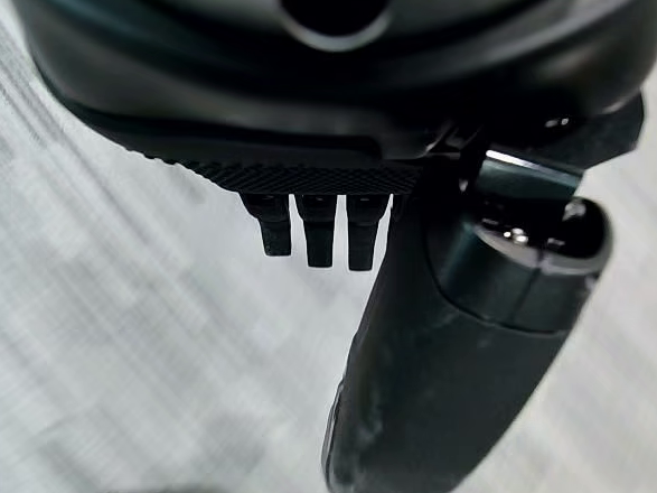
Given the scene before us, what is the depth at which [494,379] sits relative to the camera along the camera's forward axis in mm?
62

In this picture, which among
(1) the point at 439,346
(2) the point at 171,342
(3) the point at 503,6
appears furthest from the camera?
(2) the point at 171,342

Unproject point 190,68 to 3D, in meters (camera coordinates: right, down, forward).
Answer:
(-0.019, -0.024, 0.048)

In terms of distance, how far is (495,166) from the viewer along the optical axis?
0.166 feet

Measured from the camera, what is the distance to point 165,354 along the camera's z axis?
0.618m

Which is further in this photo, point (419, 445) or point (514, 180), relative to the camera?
point (419, 445)

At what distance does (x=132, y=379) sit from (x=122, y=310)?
12.0 centimetres

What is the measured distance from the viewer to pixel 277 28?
1.76 inches

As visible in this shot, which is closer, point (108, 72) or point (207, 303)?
point (108, 72)

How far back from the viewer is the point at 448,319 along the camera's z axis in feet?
0.195

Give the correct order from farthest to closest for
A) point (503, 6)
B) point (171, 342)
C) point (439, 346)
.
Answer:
point (171, 342) → point (439, 346) → point (503, 6)

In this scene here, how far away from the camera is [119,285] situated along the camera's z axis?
620mm

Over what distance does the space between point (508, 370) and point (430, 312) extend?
1.8 cm

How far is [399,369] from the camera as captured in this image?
0.070m

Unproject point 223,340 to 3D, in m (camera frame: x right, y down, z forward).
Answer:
(-0.190, 0.170, 0.628)

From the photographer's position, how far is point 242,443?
0.622m

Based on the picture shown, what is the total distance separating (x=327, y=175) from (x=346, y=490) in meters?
0.088

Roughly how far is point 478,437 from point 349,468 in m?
0.037

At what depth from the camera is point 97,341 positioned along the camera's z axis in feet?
2.002

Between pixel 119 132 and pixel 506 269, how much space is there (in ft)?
0.229

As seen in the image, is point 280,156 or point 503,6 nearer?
point 503,6

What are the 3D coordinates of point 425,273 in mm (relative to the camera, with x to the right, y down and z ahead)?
(18, 5, 59)
